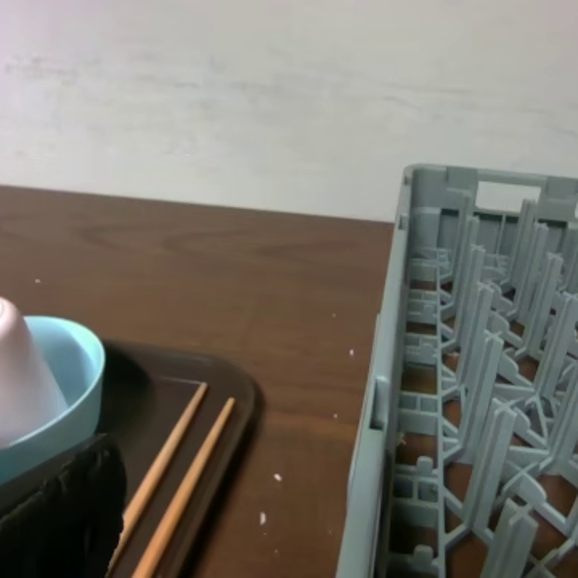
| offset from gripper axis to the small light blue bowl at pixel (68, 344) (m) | left 0.179, down 0.090 |
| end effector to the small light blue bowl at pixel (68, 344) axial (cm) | 19.6 |
